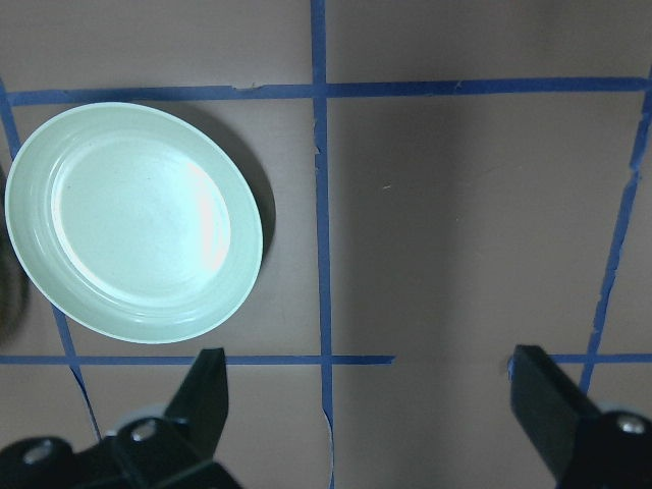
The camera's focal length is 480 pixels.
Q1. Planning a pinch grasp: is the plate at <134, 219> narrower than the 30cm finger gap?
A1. Yes

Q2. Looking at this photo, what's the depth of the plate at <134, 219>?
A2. 381mm

